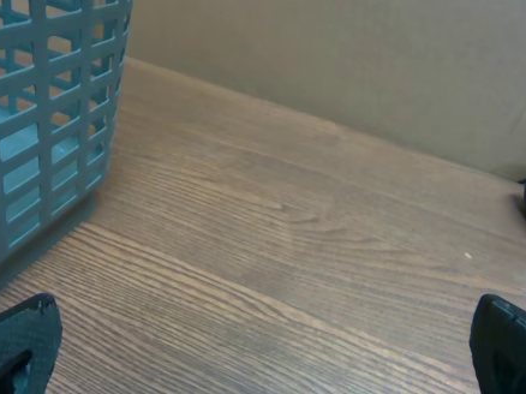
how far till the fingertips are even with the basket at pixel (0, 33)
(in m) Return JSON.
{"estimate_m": 0.112}
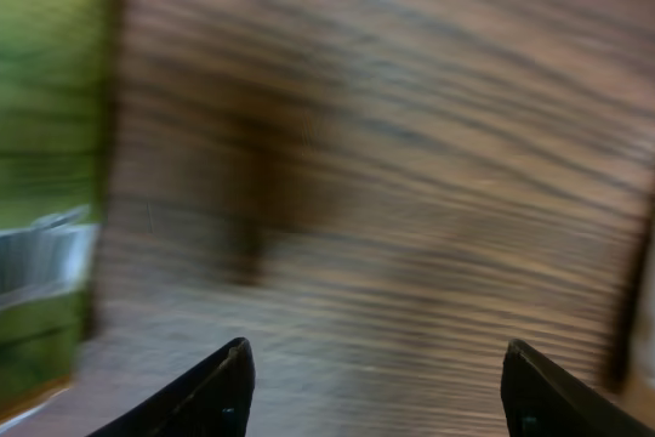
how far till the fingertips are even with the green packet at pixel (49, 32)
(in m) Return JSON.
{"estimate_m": 0.007}
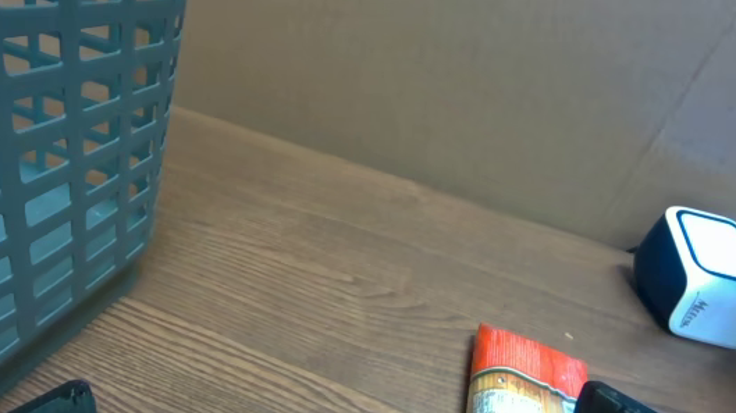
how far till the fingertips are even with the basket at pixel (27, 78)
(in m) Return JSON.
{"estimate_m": 0.112}
